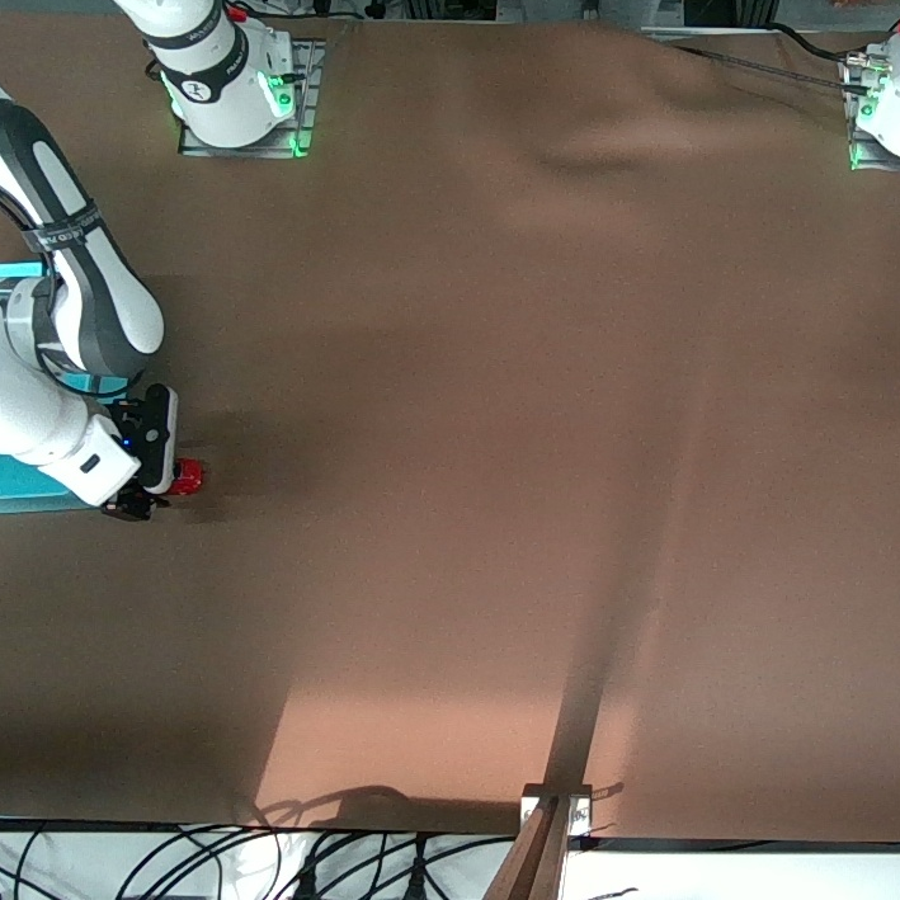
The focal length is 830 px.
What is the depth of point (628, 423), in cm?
111.4
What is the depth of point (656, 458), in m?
1.10
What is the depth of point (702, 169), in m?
1.24
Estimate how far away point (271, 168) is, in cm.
124.4
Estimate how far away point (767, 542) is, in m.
1.06
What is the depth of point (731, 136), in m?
1.25
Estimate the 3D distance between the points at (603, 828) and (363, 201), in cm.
91.5
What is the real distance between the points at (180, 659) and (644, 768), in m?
0.58
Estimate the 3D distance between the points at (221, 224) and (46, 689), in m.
0.67
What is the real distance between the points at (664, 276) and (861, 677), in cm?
59.5
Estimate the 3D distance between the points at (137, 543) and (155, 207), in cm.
50.7
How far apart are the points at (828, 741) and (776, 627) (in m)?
0.14
